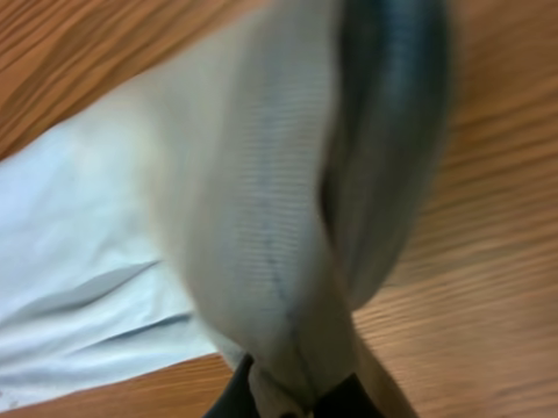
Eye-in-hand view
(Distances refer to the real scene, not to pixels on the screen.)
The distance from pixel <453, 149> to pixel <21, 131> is 24.3 centimetres.
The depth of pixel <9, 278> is 26.4 centimetres.
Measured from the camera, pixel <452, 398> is 22.8 centimetres away.
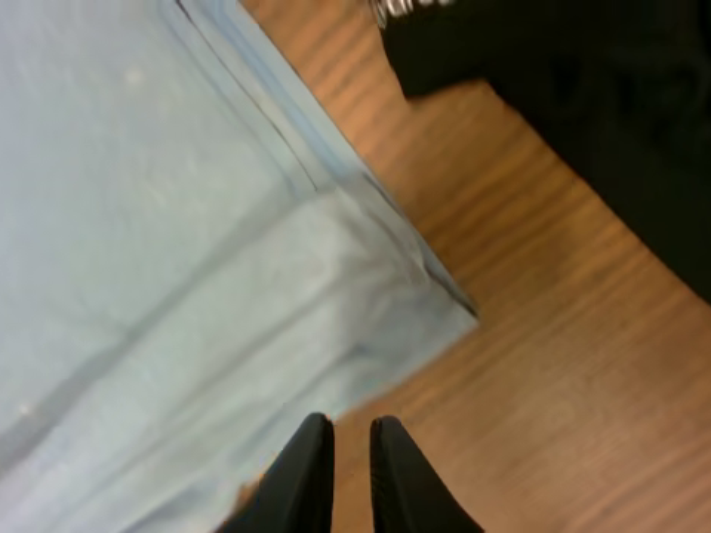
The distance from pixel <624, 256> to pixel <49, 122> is 27.4 centimetres.
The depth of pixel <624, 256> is 21.4 centimetres.
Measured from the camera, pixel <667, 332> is 21.9 centimetres away.
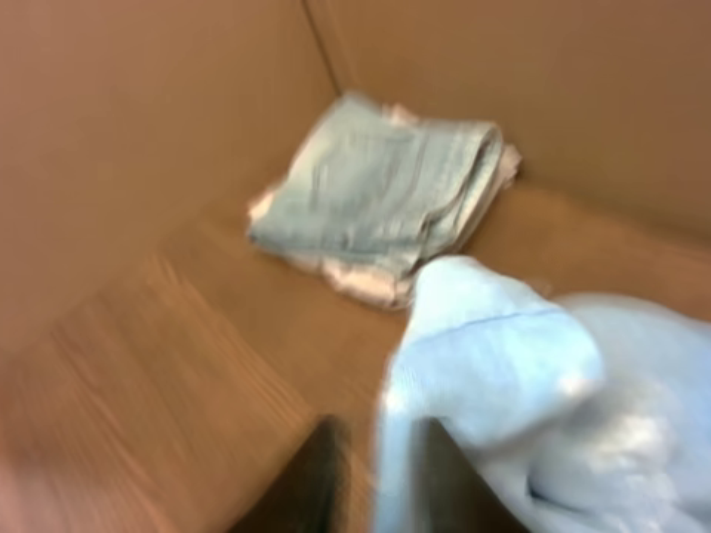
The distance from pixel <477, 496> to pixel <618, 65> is 47.2 centimetres.
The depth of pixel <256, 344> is 57.3 centimetres.
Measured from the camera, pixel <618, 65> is 42.2 centimetres away.
